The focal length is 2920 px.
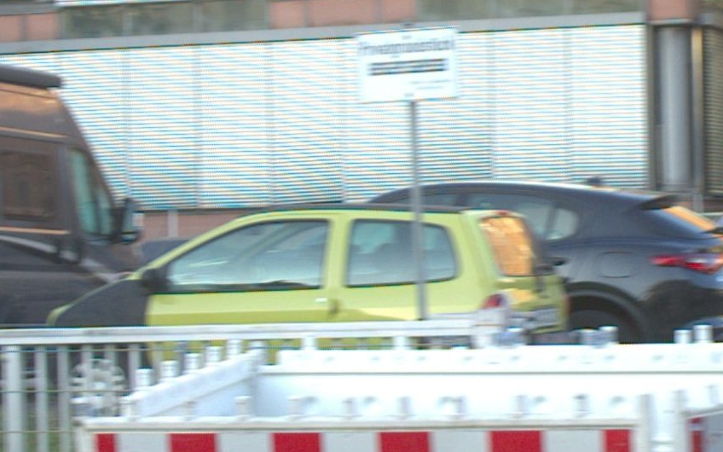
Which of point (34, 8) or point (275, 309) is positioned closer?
point (275, 309)

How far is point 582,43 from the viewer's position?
51.5 m

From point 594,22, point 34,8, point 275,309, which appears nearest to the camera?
point 275,309

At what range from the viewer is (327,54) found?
5302cm

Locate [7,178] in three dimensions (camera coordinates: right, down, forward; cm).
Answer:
(-256, -34, 2112)

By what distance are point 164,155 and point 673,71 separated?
967 cm

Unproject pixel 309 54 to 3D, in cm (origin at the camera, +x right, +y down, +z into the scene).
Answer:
(-94, -310, 5317)

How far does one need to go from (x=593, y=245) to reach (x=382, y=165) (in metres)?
32.3

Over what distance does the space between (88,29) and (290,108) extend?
4376mm

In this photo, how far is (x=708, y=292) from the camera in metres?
20.1

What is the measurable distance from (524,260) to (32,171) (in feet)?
16.5

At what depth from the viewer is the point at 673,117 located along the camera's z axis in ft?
168

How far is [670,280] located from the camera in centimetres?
2012

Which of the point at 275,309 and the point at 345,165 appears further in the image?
the point at 345,165

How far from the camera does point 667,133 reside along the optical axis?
5099 cm

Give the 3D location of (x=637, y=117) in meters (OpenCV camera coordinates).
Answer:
(4.83, -1.89, 51.14)

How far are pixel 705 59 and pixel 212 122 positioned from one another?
9167 millimetres

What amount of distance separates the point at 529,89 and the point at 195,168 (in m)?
6.51

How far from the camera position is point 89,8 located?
54653mm

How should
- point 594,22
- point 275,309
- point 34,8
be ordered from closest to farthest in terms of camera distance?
point 275,309, point 594,22, point 34,8

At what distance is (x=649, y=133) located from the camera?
2011 inches

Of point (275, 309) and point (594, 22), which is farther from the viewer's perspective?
point (594, 22)

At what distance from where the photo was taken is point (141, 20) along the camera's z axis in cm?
5443
